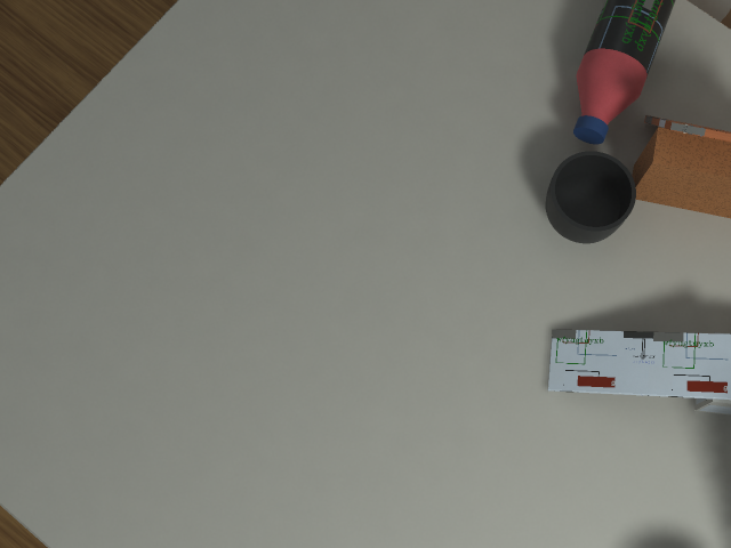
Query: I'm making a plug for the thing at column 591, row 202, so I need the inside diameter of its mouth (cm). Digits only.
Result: 7.0
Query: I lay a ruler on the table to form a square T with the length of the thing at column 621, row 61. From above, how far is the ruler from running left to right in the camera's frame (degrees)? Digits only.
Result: 23
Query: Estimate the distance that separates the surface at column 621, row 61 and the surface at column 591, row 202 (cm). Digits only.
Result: 13.4
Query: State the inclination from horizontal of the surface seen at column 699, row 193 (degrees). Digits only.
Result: 90
